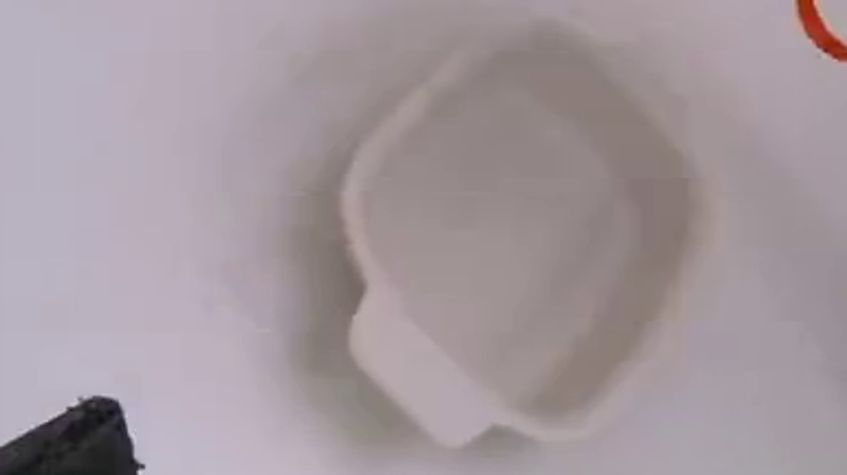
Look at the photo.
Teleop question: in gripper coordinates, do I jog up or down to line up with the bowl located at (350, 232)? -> down
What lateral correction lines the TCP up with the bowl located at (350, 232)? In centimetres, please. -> 7.0 centimetres left
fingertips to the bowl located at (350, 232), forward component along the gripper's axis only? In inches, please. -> 7.2 inches
